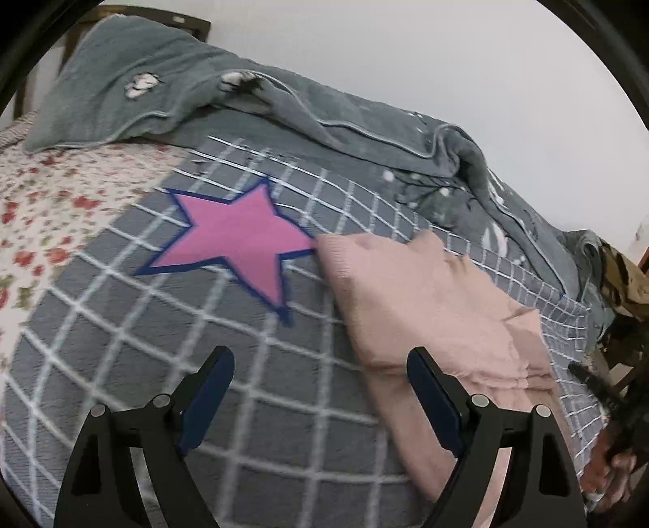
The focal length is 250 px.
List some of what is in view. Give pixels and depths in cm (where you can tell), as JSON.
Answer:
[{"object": "rumpled grey-green quilt", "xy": [284, 106], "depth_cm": 30.5}, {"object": "pink knitted garment", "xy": [430, 309]}, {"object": "grey checked blanket", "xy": [134, 366], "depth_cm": 10.4}, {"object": "floral sheet", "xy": [45, 203]}]

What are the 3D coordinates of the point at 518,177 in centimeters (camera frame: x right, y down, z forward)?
(70.8, -37.4, 62.7)

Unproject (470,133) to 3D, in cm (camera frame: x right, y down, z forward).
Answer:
(49.1, -48.7, 60.2)

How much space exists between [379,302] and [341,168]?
26.1 centimetres

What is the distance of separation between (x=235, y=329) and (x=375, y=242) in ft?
0.616

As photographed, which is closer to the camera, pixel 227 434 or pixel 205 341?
pixel 227 434

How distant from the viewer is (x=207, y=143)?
0.271 metres

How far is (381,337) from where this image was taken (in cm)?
16.4

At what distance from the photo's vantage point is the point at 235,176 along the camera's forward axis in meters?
0.262

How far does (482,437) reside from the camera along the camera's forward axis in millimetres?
50

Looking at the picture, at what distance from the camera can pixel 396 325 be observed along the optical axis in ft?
0.561

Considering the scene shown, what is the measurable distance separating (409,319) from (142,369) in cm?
18.2

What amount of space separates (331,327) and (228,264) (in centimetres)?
9.2

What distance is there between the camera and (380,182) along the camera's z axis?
380mm

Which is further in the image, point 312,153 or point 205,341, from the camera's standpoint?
point 312,153

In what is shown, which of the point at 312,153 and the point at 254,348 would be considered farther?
the point at 312,153

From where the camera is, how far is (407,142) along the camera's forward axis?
38.0 cm

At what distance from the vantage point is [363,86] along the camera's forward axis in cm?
60.1
